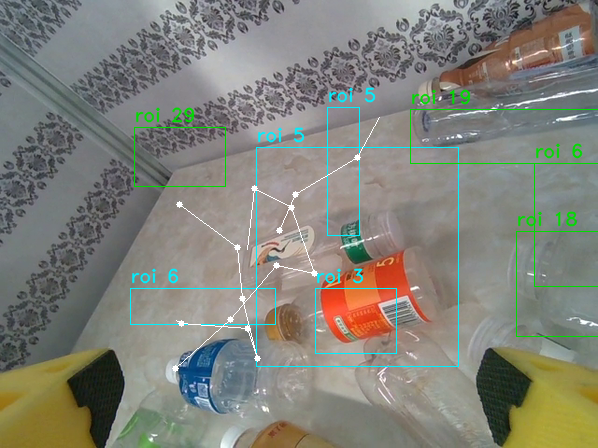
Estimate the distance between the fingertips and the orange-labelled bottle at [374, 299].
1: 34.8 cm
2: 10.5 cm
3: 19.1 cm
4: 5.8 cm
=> 3
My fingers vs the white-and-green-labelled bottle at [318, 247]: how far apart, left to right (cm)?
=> Right: 1.8 cm.
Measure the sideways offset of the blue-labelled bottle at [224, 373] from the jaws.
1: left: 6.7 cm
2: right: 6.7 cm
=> 1
